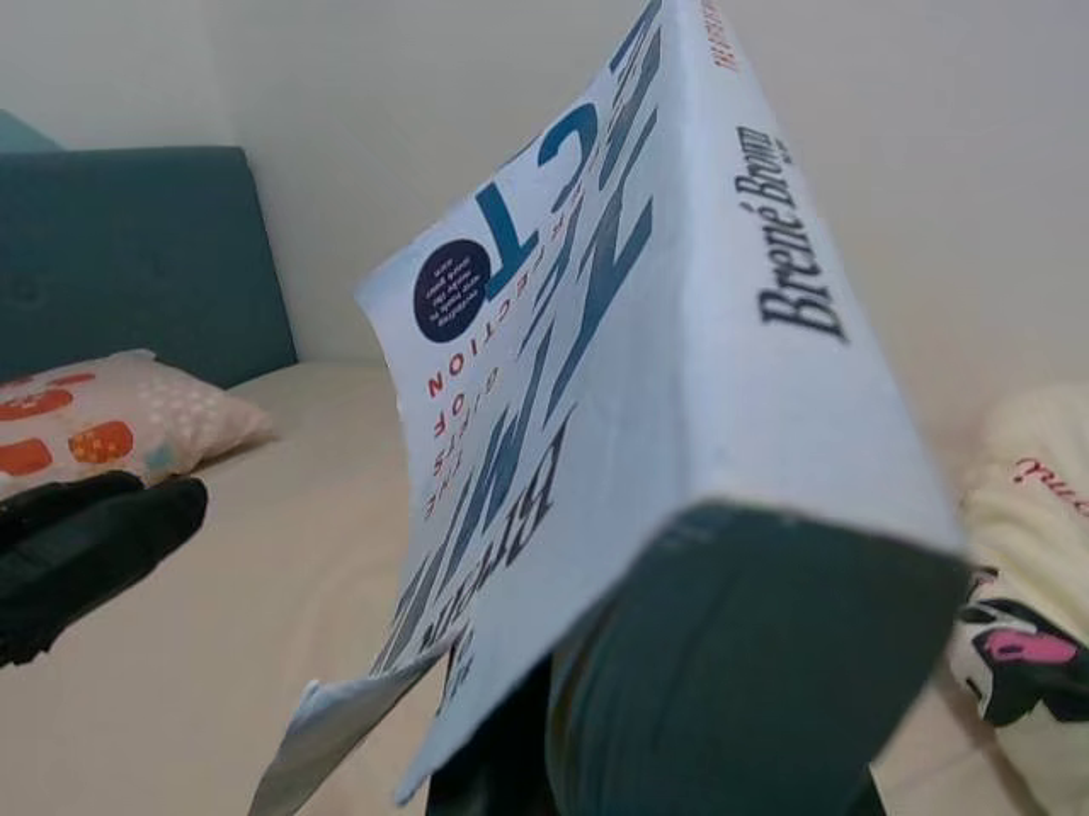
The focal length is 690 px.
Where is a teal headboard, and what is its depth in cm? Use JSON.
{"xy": [133, 247], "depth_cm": 114.7}
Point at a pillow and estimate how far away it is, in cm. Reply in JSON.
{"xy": [123, 412], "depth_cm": 88.9}
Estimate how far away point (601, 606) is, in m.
0.07
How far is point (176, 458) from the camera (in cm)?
91.0
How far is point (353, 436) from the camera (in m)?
0.98
